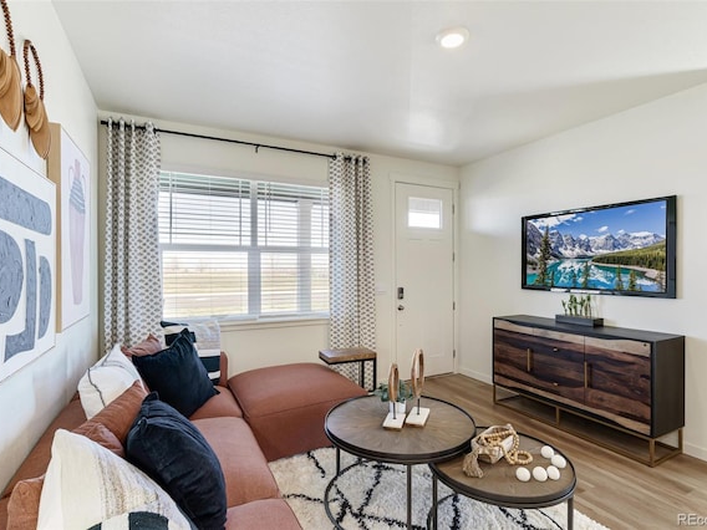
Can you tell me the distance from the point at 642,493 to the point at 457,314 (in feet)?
8.66

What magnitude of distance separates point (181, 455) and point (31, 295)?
29.9 inches

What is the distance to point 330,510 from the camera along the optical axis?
201cm

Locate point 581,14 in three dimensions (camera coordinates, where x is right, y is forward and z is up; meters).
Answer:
(1.12, 1.84, 1.23)

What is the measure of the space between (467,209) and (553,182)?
1.13 meters

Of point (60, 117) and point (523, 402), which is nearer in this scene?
point (60, 117)

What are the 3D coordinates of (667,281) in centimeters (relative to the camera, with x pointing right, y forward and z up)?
(230, 274, -12)

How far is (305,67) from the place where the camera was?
239 cm

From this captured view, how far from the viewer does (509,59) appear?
224cm

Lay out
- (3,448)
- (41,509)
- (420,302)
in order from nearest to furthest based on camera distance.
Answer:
(41,509) → (3,448) → (420,302)

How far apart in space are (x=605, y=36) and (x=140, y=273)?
11.3 ft

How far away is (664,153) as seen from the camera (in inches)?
110

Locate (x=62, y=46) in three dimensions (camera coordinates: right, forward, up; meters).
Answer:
(-1.52, 2.02, 1.15)

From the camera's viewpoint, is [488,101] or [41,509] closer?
[41,509]

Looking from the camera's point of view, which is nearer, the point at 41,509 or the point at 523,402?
the point at 41,509

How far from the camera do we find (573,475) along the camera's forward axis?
1.60m

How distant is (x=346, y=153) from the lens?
155 inches

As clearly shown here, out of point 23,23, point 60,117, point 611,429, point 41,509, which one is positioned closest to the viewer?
point 41,509

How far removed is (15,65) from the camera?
1.24m

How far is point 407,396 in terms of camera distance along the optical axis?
203cm

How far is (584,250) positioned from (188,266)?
3.47 m

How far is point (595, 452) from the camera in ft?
8.79

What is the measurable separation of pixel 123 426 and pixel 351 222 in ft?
9.45
